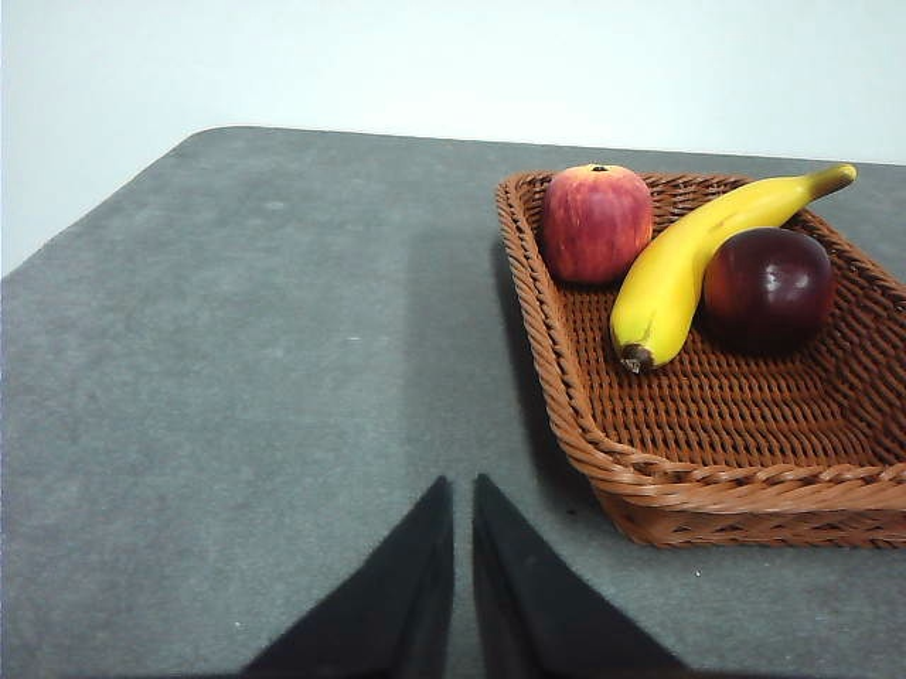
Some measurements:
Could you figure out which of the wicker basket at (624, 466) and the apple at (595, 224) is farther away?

apple

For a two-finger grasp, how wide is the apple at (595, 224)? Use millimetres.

66

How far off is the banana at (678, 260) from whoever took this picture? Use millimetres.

356

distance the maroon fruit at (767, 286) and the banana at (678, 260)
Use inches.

1.9

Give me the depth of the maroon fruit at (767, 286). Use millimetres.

325

